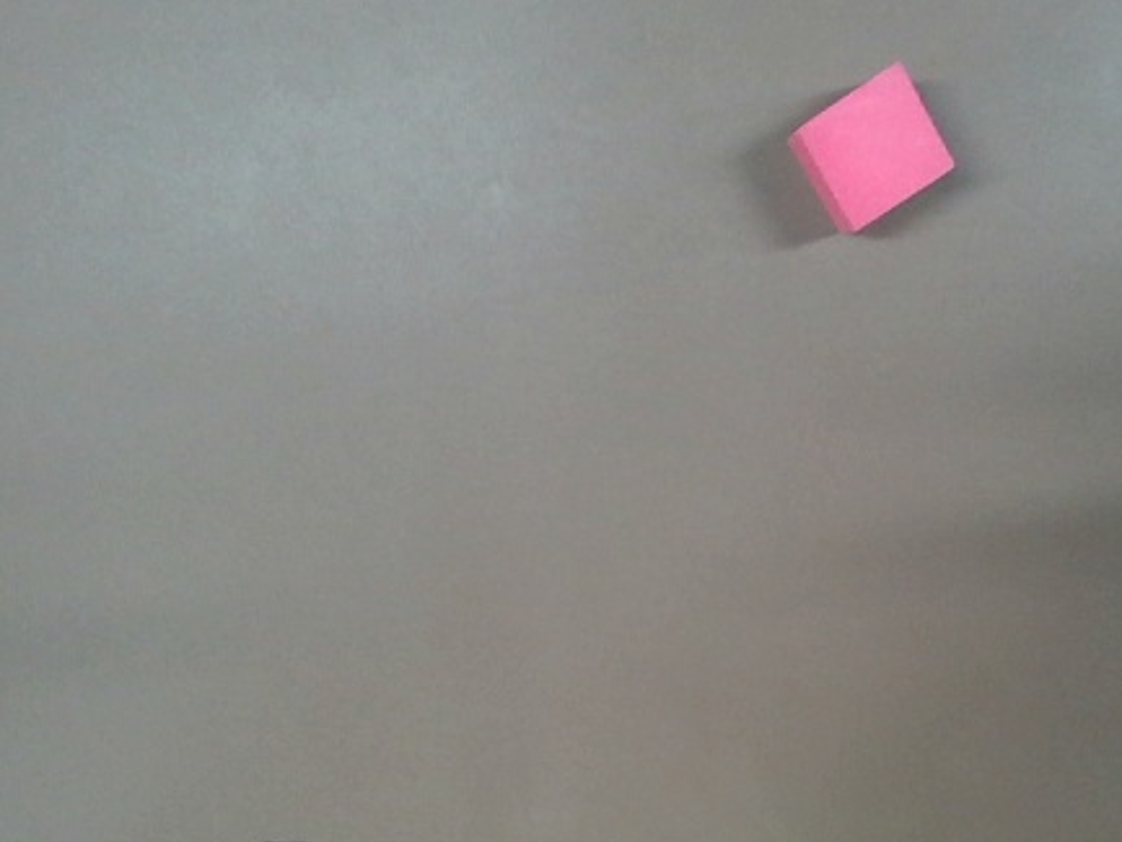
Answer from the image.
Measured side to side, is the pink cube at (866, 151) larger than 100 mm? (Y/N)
N
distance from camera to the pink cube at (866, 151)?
505 mm
